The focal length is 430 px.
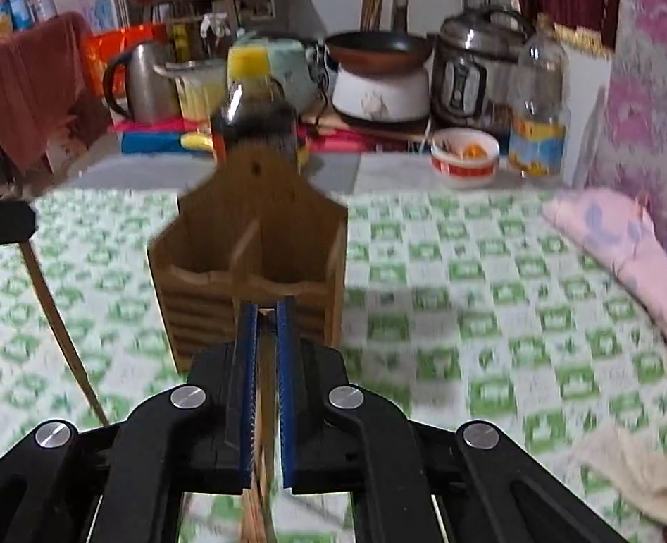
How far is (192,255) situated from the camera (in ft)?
1.171

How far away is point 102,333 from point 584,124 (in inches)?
34.65

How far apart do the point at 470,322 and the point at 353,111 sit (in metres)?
0.618

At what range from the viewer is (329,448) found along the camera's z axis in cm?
7.8

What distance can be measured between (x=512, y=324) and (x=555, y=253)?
16.3 cm

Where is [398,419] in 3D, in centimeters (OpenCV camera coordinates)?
(1.3, 2.9, 8.1)

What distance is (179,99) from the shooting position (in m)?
1.018

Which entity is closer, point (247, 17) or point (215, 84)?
point (215, 84)

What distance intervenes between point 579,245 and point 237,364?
56.3 centimetres

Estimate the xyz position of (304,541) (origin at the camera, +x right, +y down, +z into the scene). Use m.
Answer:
(-0.012, 0.188, 0.258)

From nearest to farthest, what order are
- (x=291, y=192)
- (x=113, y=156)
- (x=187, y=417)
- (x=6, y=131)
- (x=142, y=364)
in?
(x=187, y=417) < (x=291, y=192) < (x=142, y=364) < (x=113, y=156) < (x=6, y=131)

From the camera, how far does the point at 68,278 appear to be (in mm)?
481

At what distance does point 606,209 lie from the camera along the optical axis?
50.9 cm

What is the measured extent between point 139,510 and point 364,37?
1077mm

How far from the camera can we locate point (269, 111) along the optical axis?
325 millimetres

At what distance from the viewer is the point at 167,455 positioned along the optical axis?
67 mm

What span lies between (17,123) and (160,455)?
1999mm

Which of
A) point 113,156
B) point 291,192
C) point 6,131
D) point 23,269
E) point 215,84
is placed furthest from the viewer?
point 6,131

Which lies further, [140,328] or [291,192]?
[140,328]

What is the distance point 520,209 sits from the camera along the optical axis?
619 millimetres

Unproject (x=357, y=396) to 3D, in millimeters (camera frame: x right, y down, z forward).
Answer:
(5, 26, 87)

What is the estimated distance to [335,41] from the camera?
0.906m

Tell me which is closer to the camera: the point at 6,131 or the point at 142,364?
the point at 142,364
